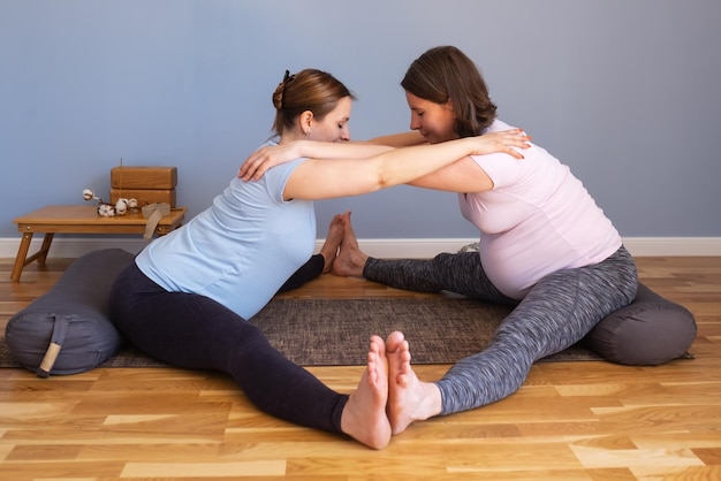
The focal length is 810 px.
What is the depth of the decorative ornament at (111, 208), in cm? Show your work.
Edges: (82, 195), (137, 207)
Real size ~ 26.2 cm
Apparent size = sqrt((137 - 82)**2 + (207 - 195)**2) = 56 px
Depth = focal length * real size / apparent size = 810 * 26.2 / 56 = 379.0 cm
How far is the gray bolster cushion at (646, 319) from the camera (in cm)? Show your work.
Edges: (614, 363), (675, 302)
Real size ~ 27.3 cm
Apparent size = sqrt((675 - 614)**2 + (363 - 302)**2) = 86 px
Depth = focal length * real size / apparent size = 810 * 27.3 / 86 = 257.1 cm
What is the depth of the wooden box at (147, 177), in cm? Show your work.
Edges: (110, 177), (177, 177)
Real size ~ 32.3 cm
Apparent size = 177 - 110 = 67 px
Depth = focal length * real size / apparent size = 810 * 32.3 / 67 = 390.5 cm
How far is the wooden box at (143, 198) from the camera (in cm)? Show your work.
Edges: (109, 198), (176, 198)
Real size ~ 32.3 cm
Apparent size = 176 - 109 = 67 px
Depth = focal length * real size / apparent size = 810 * 32.3 / 67 = 390.5 cm
